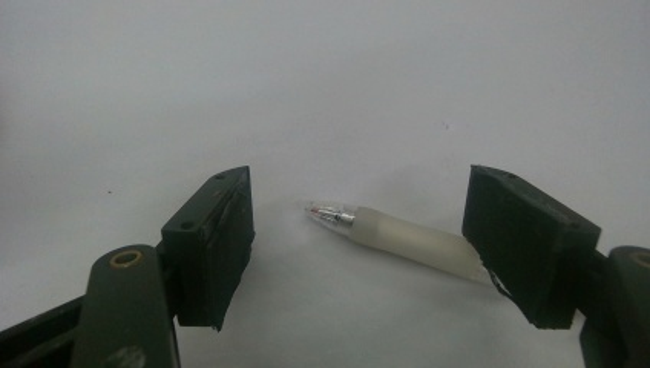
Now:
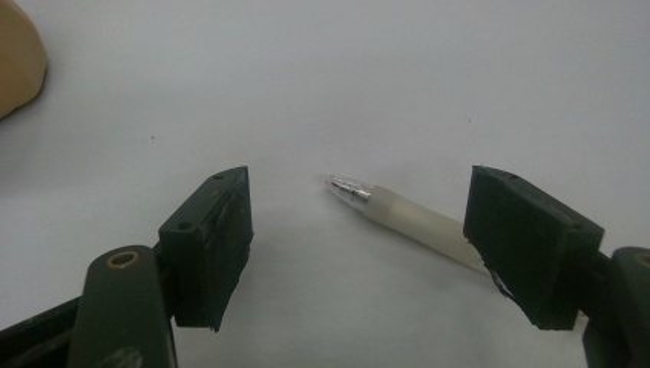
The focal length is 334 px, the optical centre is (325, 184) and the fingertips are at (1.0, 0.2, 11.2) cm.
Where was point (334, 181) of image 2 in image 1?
[314, 208]
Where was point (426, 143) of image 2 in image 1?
[408, 152]
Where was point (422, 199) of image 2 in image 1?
[410, 212]
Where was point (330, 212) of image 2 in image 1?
[313, 239]
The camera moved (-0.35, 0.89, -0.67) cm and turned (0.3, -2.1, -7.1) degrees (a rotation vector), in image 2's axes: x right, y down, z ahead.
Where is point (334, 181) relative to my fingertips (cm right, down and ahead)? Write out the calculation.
Same point in image 1: (314, 208)
Lens distortion: small
Corrected for the turn = (314, 208) rotated by (-0.3, 2.1, 7.1) degrees = (323, 209)
Parallax in y = 209 − 181 = 28 px
Pixels from centre = 209 − 184 = 25 px
Depth = (focal length × move down − pixels from centre × move ahead) / parallax = (334 × 0.89 − 25 × (-0.67)) / 28 = (297.26 − (-16.75)) / 28 = 314.01 / 28 = 11.2 cm
Right of the camera = (x − centre x) × depth / focal length = (334 − 325) × 11.2 / 334 = 0.3 cm
Down from the camera = (y − centre y) × depth / focal length = (181 − 184) × 11.2 / 334 = -0.1 cm
From the fingertips = (right, down, depth) − fingertips = (0.3, -0.1, 11.2) − (1.0, 0.2, 11.2) = (-0.7, -0.3, 0.0) cm
Would the fingertips close on that exact spot? yes
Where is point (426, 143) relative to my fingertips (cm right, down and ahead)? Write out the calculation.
Same point in image 1: (408, 152)
Lens distortion: small
Corrected for the turn = (408, 152) rotated by (-0.3, 2.1, 7.1) degrees = (424, 165)
Parallax in y = 165 − 143 = 22 px
Pixels from centre = 165 − 184 = -19 px
Depth = (focal length × move down − pixels from centre × move ahead) / parallax = (334 × 0.89 − (-19) × (-0.67)) / 22 = (297.26 − 12.73) / 22 = 284.53 / 22 = 12.9 cm
Right of the camera = (x − centre x) × depth / focal length = (426 − 325) × 12.9 / 334 = 3.9 cm
Down from the camera = (y − centre y) × depth / focal length = (143 − 184) × 12.9 / 334 = -1.6 cm
From the fingertips = (right, down, depth) − fingertips = (3.9, -1.6, 12.9) − (1.0, 0.2, 11.2) = (2.9, -1.8, 1.7) cm
Would the fingertips close on that exact spot? no
